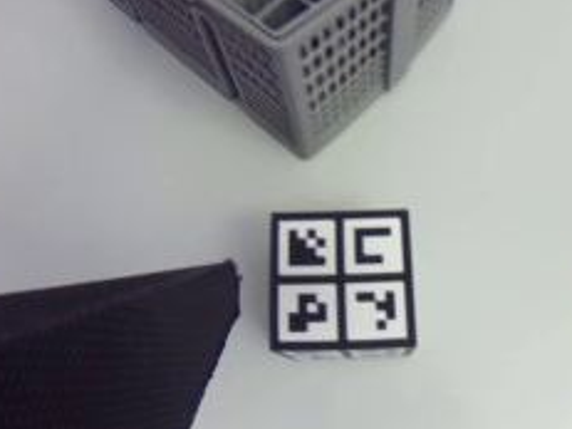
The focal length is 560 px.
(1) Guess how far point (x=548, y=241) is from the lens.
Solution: That's 28.1 cm.
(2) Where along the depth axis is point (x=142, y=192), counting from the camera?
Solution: I'd estimate 32.6 cm.
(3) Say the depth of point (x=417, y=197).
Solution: Somewhere near 30.1 cm.
